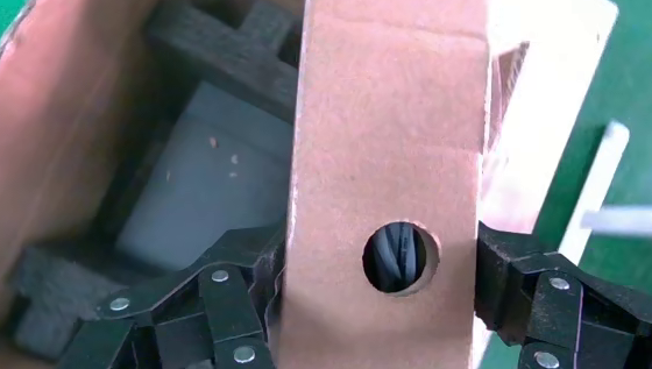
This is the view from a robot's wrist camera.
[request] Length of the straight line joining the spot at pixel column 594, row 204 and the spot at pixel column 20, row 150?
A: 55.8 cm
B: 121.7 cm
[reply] B
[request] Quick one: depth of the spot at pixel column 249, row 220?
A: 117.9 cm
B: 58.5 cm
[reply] B
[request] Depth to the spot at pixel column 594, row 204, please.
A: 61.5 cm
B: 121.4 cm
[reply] B
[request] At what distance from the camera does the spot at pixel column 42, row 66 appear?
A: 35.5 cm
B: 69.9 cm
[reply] A
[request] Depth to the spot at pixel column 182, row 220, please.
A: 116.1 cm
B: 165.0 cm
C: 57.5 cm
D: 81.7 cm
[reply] C
